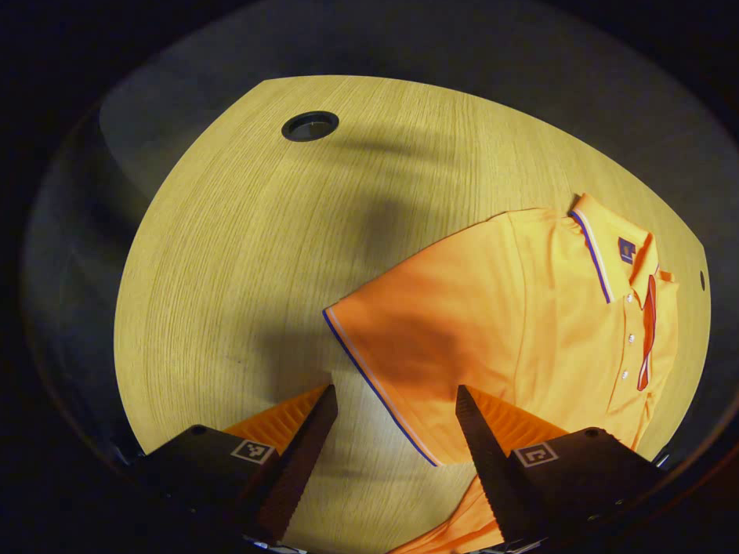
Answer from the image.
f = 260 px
**Guess how far point (516,450) is from the lens. I need it in meters.**
about 0.057 meters

**Guess how far point (581,135) is from the lens. I need it in meters.**
about 0.211 meters

**Guess how far the pale wooden table seen at (225,255) is from the lens. I need it in meters.**
about 0.175 meters

**Guess how far point (191,238) is from the lens. I need it in meters.**
about 0.179 meters

**Guess how far point (391,236) is from the lens. I need it in meters.**
about 0.179 meters

**Guess how far point (570,343) is from the lens. I need it in meters.**
about 0.151 meters

